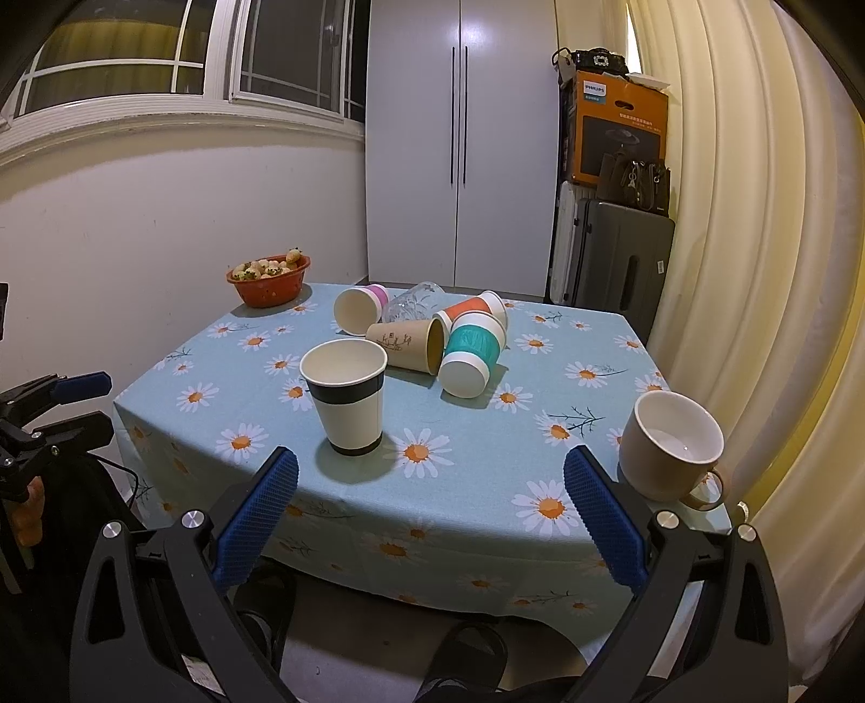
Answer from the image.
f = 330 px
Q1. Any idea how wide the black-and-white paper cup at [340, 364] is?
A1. 6.1 centimetres.

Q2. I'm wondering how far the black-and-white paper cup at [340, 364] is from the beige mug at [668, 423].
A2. 33.5 centimetres.

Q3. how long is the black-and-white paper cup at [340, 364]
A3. 10.5 centimetres.

